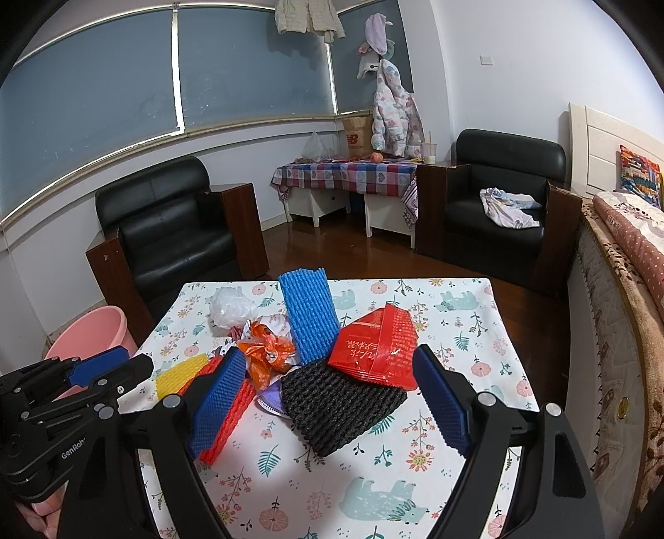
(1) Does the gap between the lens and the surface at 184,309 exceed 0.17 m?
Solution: Yes.
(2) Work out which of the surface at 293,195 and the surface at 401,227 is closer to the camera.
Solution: The surface at 401,227.
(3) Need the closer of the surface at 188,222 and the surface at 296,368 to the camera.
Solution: The surface at 296,368.
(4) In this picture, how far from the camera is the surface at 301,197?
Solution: 2.04 m.
